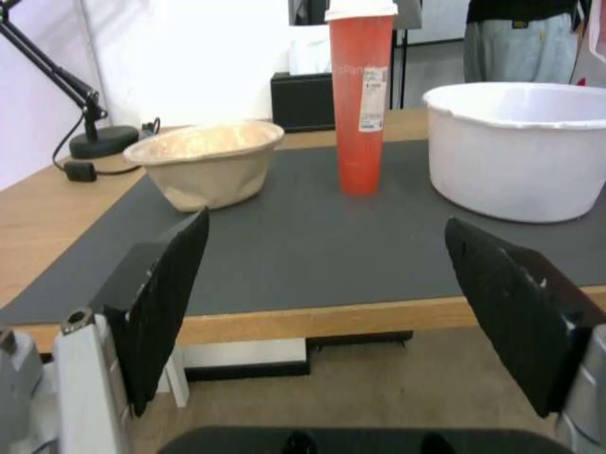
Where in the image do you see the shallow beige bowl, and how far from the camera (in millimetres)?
208,161, 365 mm
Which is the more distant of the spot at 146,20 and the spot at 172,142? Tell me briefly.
the spot at 146,20
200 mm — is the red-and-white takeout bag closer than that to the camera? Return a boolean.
I can't spot any red-and-white takeout bag.
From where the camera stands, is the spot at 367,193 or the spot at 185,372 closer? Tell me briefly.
The spot at 367,193, I think.
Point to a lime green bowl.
I can't spot any lime green bowl.
